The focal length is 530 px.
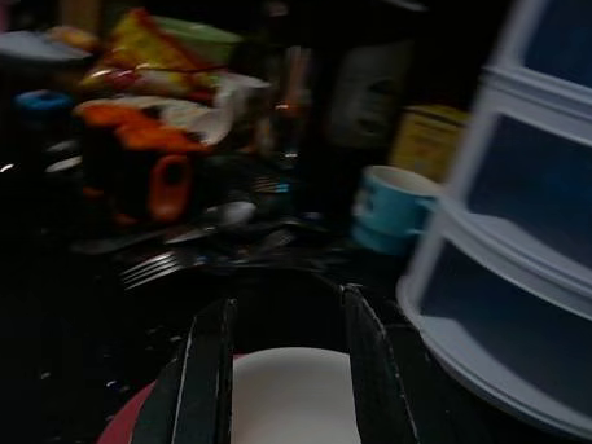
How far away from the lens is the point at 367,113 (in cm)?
63.9

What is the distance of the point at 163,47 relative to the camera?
0.808m

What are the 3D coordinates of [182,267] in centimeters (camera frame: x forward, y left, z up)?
(43.4, 9.7, -3.8)

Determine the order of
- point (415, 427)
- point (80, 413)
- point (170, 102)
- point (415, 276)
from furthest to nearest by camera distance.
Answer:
point (170, 102)
point (415, 276)
point (80, 413)
point (415, 427)

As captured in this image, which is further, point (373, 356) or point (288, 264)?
point (288, 264)

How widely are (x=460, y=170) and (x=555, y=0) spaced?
0.131 m

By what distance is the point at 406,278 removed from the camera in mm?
504

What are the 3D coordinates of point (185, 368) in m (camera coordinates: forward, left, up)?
(0.081, 0.017, -0.023)

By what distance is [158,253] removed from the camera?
45.2cm

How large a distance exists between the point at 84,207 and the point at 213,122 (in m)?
0.217

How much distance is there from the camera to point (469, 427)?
0.074 metres

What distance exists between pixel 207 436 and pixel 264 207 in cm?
48.3

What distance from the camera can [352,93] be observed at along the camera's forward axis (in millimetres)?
630

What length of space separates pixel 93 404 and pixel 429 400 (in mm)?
272

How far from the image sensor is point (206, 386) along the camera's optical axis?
0.077 meters

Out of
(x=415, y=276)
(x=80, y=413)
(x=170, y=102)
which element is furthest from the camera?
(x=170, y=102)

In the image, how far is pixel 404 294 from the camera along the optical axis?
1.608ft

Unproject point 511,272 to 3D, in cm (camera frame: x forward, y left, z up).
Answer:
(38.9, -15.3, -3.6)

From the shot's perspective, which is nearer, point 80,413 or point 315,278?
point 80,413

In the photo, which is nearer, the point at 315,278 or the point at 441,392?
the point at 441,392

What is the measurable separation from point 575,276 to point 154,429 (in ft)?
1.182

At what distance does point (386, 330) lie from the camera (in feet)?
0.293

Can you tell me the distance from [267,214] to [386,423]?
18.65 inches
